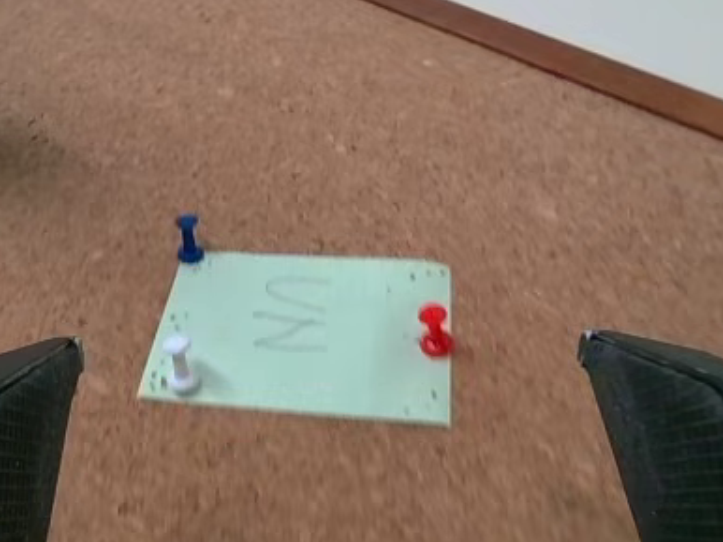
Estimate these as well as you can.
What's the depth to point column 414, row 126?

Estimated at 9.8 inches.

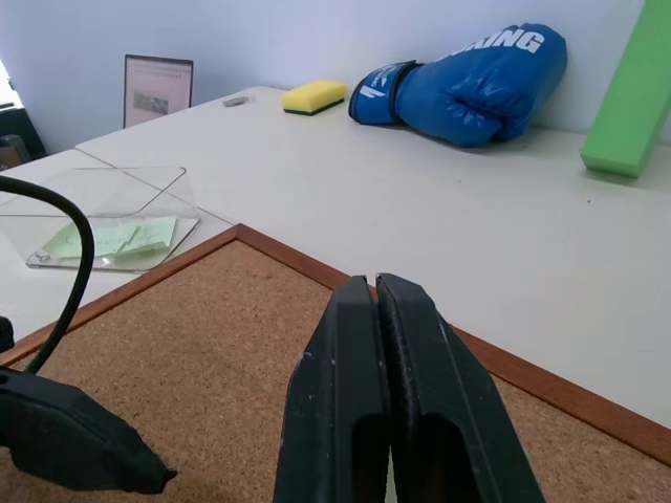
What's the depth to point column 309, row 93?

Estimated at 26.9 inches.

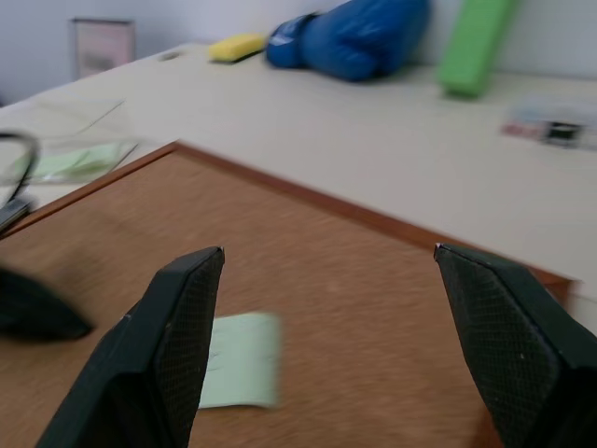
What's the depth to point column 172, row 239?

Estimated at 11.3 inches.

